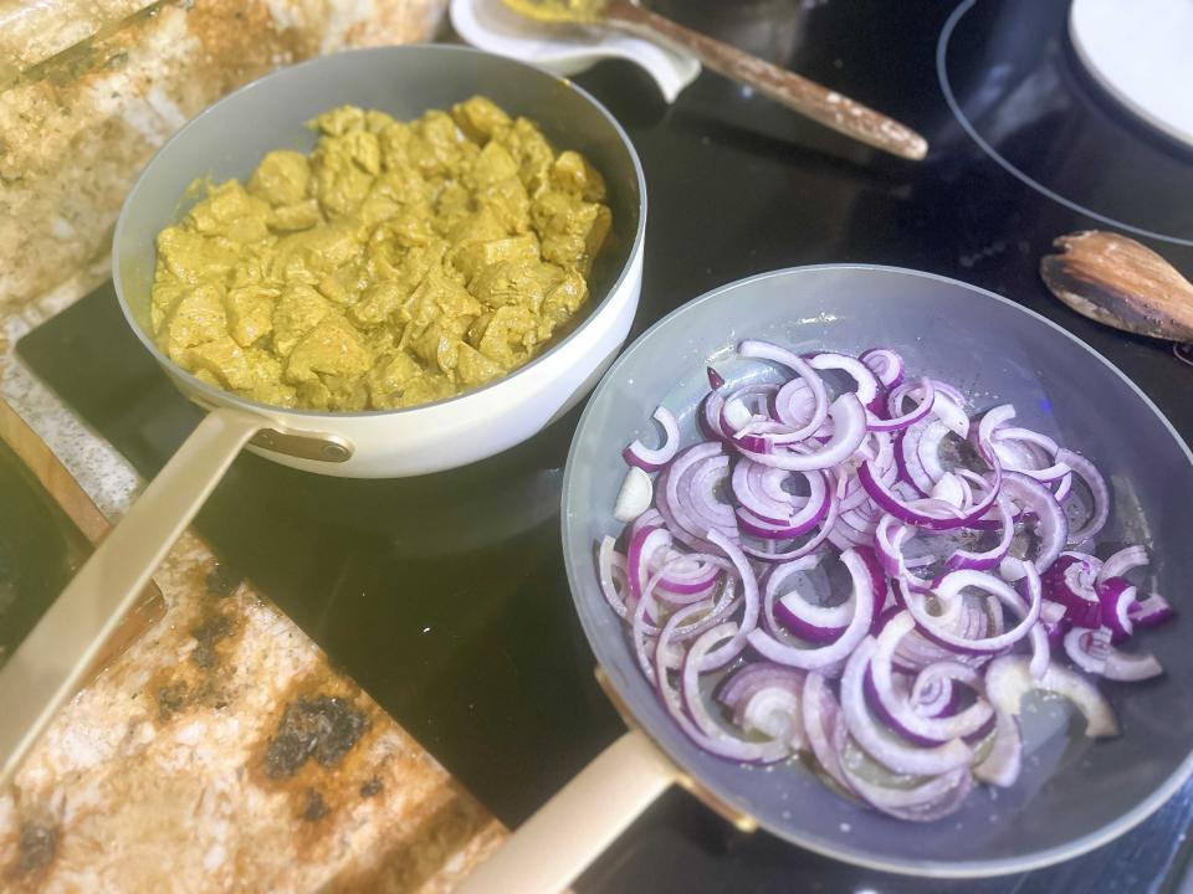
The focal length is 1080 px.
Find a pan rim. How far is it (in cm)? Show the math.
Location: (435, 405)
Edges: (126, 319), (640, 170)
Span in pixels = √((640 − 126)² + (319 − 170)²) = 535 px
Real span ≈ 25.5 cm
Distance from the camera = focal length × real span ÷ span in pixels = 1080 × 25.5 ÷ 535 = 51.5 cm
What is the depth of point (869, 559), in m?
0.55
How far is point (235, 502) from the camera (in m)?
0.59
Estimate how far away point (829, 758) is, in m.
0.49
